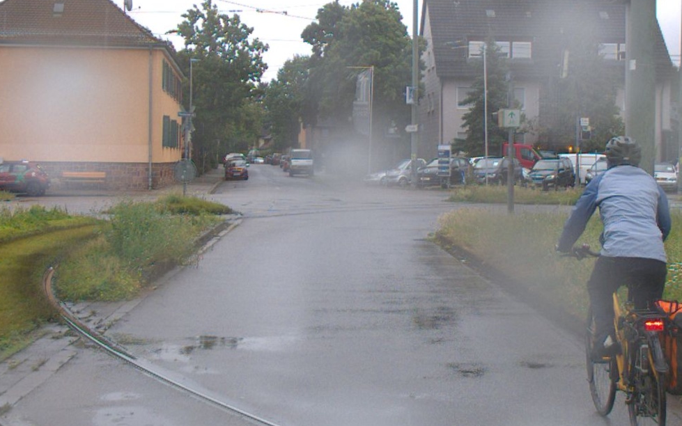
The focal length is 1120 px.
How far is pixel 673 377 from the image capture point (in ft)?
19.1

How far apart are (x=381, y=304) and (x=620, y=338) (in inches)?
261

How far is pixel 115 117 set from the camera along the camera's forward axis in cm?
5421

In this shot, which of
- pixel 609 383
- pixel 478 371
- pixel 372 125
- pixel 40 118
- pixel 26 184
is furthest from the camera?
pixel 372 125

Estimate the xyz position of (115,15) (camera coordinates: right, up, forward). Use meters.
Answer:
(-11.12, 9.31, 55.21)

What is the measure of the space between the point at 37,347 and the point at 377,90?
62.4m

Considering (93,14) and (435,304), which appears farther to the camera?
(93,14)

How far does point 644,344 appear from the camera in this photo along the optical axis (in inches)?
238

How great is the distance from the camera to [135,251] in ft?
45.7

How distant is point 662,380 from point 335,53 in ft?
222

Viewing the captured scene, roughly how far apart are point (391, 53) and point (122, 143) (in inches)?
906

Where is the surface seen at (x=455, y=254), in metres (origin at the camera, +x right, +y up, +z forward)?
(2.03, -0.69, 19.97)

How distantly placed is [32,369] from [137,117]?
4706cm

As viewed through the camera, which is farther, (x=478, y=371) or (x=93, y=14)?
(x=93, y=14)

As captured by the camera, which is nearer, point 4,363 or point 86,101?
point 4,363

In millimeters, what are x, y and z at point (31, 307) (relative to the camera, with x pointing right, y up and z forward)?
(-3026, -873, 11072)

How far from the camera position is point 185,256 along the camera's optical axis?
1586cm

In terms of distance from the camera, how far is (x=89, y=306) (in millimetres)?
11983

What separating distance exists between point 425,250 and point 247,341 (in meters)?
10.7

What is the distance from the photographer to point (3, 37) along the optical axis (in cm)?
5360

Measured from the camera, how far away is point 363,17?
71784 millimetres

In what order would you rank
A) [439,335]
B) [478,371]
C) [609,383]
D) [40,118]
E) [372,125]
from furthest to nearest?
[372,125] → [40,118] → [439,335] → [478,371] → [609,383]

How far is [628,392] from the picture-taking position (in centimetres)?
592
